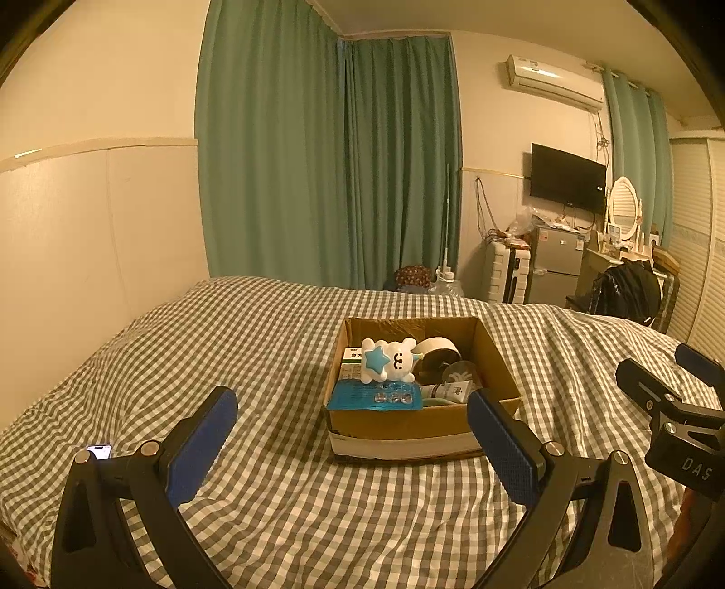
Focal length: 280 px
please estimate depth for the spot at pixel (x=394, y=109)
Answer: 179.2 cm
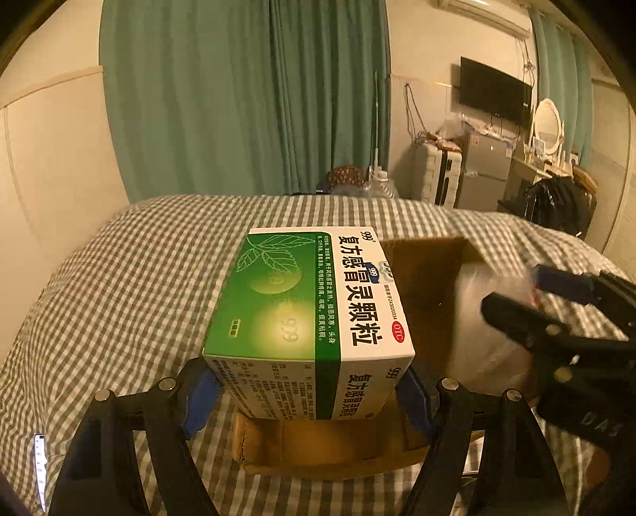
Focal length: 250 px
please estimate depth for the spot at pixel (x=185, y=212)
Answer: 46.0 cm
